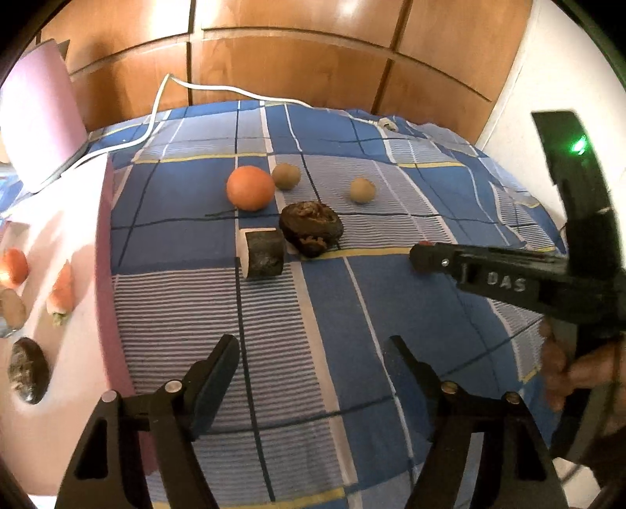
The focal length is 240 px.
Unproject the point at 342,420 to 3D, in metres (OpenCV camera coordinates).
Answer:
(0.017, 0.078, 0.110)

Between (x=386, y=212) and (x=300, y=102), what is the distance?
290mm

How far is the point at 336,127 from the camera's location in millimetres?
309

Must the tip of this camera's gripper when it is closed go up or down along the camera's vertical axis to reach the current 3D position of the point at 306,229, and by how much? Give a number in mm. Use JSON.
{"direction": "up", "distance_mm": 64}

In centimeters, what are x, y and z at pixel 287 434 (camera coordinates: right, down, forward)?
(-1.2, 8.1, 10.1)

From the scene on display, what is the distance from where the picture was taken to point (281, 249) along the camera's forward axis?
14.0 centimetres

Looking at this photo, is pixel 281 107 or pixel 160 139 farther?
pixel 281 107

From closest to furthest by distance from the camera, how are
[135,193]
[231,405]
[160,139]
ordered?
[231,405] → [135,193] → [160,139]

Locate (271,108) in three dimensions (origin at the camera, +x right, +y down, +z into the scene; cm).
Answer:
(-6.4, -26.6, 32.0)

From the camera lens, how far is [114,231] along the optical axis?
15.5 cm

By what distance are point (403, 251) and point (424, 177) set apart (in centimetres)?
17.4

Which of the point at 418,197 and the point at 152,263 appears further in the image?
the point at 418,197

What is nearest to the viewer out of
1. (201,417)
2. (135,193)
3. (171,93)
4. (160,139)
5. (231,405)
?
(201,417)

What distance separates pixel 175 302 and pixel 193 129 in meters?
0.279

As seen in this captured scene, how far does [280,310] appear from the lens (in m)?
0.146

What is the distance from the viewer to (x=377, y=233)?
206mm

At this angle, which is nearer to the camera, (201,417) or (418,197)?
(201,417)

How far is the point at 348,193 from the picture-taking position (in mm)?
235

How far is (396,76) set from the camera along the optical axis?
36.6 cm

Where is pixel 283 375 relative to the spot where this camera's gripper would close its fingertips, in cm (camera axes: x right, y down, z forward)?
(-1.5, 2.1, -0.9)

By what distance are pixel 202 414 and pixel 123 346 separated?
0.088 metres

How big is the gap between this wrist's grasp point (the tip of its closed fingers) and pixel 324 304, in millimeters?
29

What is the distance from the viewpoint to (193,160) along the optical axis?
0.748 feet

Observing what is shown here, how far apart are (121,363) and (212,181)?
18.2cm

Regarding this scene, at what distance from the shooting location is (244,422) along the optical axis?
101 millimetres

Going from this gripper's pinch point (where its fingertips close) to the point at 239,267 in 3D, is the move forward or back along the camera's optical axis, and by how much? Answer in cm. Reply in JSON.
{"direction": "forward", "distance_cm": 3.0}

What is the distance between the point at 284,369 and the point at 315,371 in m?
0.017
